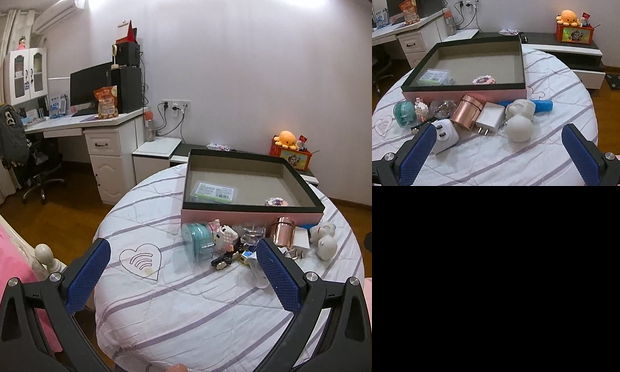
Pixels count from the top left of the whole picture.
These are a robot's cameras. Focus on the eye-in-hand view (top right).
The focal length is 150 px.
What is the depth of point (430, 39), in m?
1.206
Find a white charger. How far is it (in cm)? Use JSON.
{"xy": [490, 118], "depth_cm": 26.0}
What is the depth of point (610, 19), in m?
1.115
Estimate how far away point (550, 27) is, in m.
1.356
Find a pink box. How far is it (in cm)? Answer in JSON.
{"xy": [464, 94], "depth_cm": 29.0}
